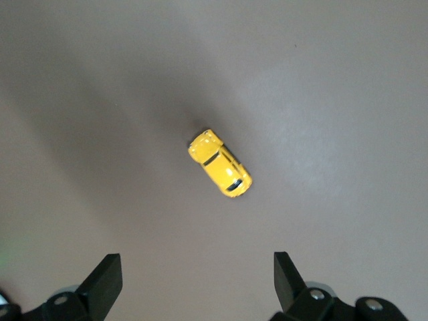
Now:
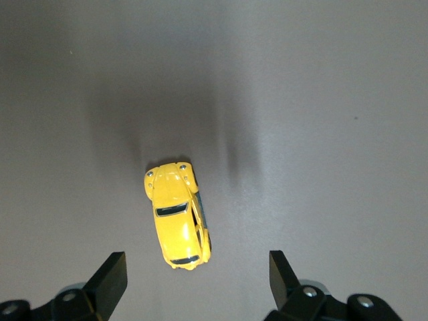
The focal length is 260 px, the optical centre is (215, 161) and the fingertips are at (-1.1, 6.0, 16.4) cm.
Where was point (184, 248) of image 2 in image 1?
[229, 177]
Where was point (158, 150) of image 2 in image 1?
[188, 131]
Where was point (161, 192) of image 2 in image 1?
[201, 153]
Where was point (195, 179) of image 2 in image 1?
[218, 136]
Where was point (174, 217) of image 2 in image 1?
[214, 162]
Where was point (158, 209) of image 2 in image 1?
[203, 163]
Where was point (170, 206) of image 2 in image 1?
[209, 158]
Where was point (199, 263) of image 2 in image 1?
[245, 185]
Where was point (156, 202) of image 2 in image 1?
[201, 160]
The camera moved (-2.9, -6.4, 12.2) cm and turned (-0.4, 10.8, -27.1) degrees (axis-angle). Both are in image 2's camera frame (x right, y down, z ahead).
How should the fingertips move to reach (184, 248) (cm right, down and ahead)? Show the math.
Match in image 1: (229, 177)
Lens distortion: small
Corrected for the turn = (229, 177) rotated by (0.4, -10.8, 27.1) degrees = (173, 169)
Parallax in y = 169 − 248 = -79 px
Pixels from centre = 169 − 161 = 8 px
Depth = (focal length × move down − pixels from centre × move ahead) ÷ parallax = (260 × (-6.4) − 8 × 12.2) ÷ (-79) = (-1664 − 97.6) ÷ (-79) = -1761.6 ÷ (-79) = 22.3 cm
Right of the camera = (x − centre x) × depth ÷ focal length = (184 − 215) × 22.3 ÷ 260 = -2.7 cm
Down from the camera = (y − centre y) × depth ÷ focal length = (248 − 161) × 22.3 ÷ 260 = 7.5 cm
Offset = (right, down, depth) − fingertips = (-2.7, 7.5, 22.3) − (-1.1, 6.0, 16.4) = (-1.6, 1.5, 5.9) cm
Between the fingers? no
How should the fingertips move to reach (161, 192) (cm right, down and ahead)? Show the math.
Match in image 1: (201, 153)
Lens distortion: small
Corrected for the turn = (201, 153) rotated by (0.4, -10.8, 27.1) degrees = (158, 134)
Parallax in y = 134 − 192 = -58 px
Pixels from centre = 134 − 161 = -27 px
Depth = (focal length × move down − pixels from centre × move ahead) ÷ parallax = (260 × (-6.4) − (-27) × 12.2) ÷ (-58) = (-1664 − (-329.4)) ÷ (-58) = -1334.6 ÷ (-58) = 23.0 cm
Right of the camera = (x − centre x) × depth ÷ focal length = (161 − 215) × 23.0 ÷ 260 = -4.8 cm
Down from the camera = (y − centre y) × depth ÷ focal length = (192 − 161) × 23.0 ÷ 260 = 2.7 cm
Offset = (right, down, depth) − fingertips = (-4.8, 2.7, 23.0) − (-1.1, 6.0, 16.4) = (-3.7, -3.3, 6.6) cm
Between the fingers? no
